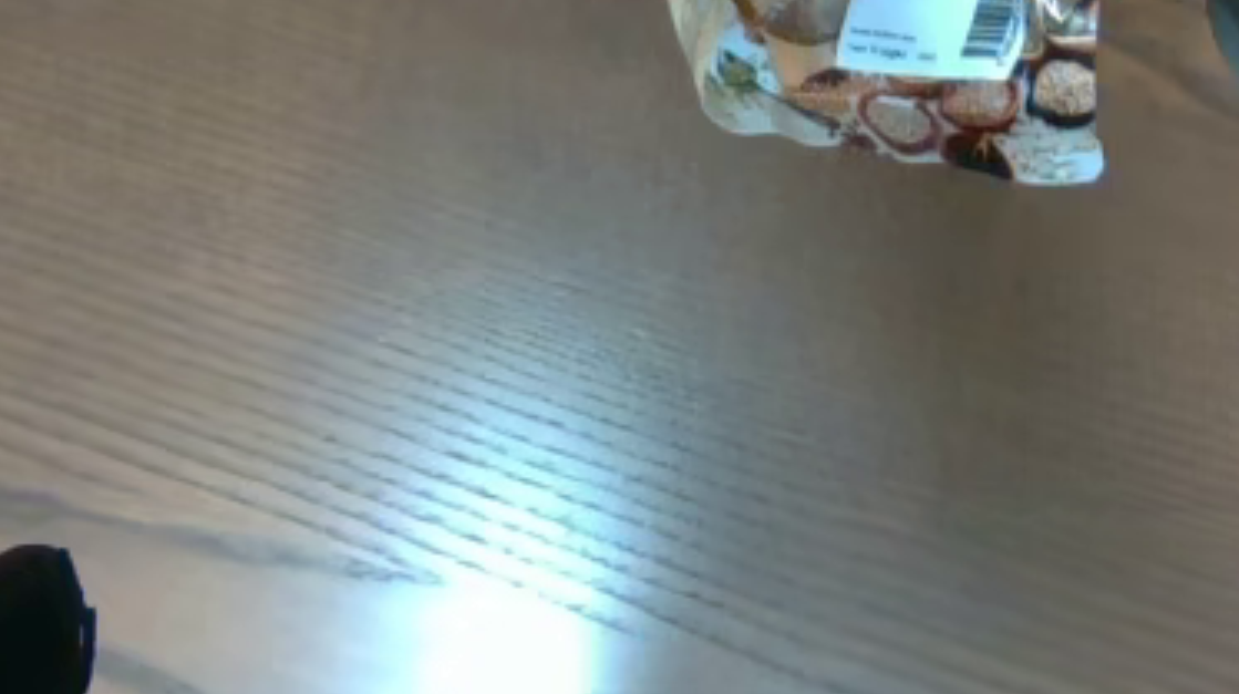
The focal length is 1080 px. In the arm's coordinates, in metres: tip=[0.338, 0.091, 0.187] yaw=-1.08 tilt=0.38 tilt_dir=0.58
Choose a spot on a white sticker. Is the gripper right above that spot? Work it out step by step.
White sticker: at (935, 18)
Where the gripper would land: (621, 299)
Error right in the picture ≈ 0.074 m
Error up in the picture ≈ 0.073 m
Picture right, in the arm's axes = (cos(yaw), sin(yaw)) = (cos(-1.08), sin(-1.08)) = (0.471, -0.882)
Picture up, in the arm's axes = (-sin(yaw), cos(yaw)) = (0.882, 0.471)
Move = error right * picture right + error up * picture up = 0.074 * (0.471, -0.882) + 0.073 * (0.882, 0.471) = (0.099, -0.031) m
New position = tip + move = (0.338, 0.091) + (0.099, -0.031) = (0.437, 0.060) m
Length of the move = sqrt(0.099^2 + (-0.031)^2) = 0.104 m
Lined up (within 0.02 m)? 0.104 >= 0.02, so no
